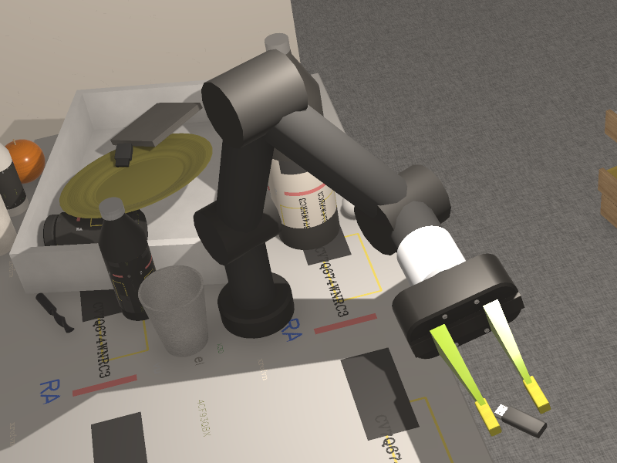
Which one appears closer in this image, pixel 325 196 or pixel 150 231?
pixel 325 196

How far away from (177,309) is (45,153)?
0.58 m

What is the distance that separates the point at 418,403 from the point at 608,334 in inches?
48.91

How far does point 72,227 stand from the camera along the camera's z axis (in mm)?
1474

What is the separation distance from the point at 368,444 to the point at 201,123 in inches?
28.50

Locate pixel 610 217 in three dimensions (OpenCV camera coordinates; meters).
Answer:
(0.743, -0.035, 2.599)

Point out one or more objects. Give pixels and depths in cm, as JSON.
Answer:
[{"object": "plug", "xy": [520, 420], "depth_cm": 93.9}]

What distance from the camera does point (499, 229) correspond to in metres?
2.67

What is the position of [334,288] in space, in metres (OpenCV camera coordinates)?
(0.034, 0.076, 1.404)

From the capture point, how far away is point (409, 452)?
1.19m

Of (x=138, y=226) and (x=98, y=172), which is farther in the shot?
(x=98, y=172)

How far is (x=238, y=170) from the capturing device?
1.14m

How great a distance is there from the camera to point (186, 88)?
5.578ft

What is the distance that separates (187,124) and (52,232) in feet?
1.16

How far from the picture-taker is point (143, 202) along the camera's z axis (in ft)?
4.78

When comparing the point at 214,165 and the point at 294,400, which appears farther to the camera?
the point at 214,165

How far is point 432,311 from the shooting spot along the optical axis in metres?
1.03

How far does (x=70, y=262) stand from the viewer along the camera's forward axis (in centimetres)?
143.3
